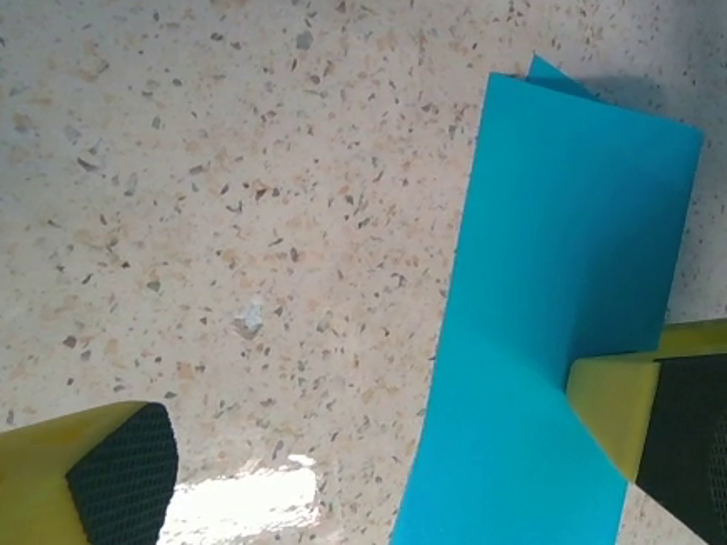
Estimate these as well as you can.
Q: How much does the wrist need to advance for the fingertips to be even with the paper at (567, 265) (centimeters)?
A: 11.7
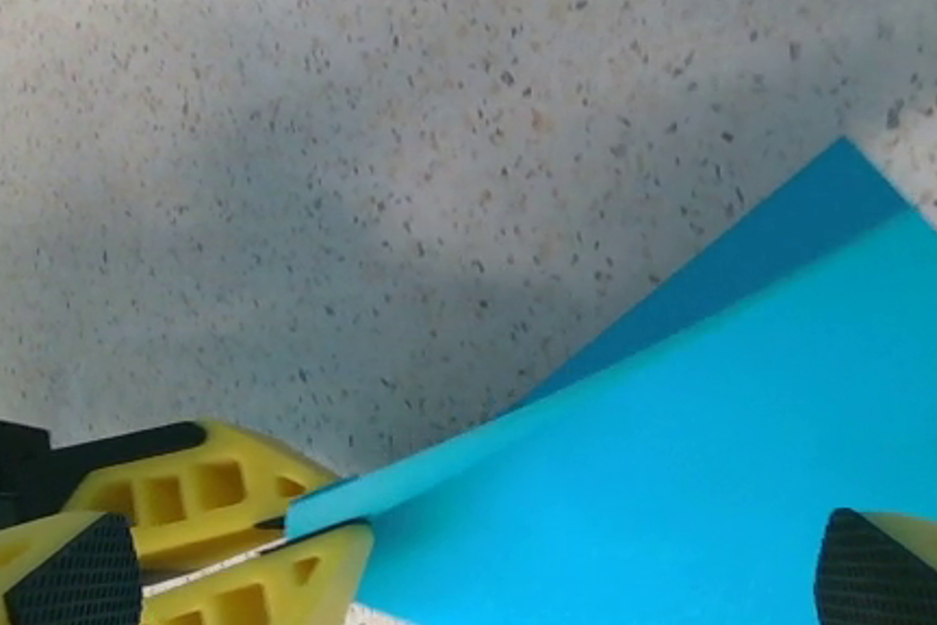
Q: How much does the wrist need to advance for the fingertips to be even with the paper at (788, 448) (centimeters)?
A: 6.9
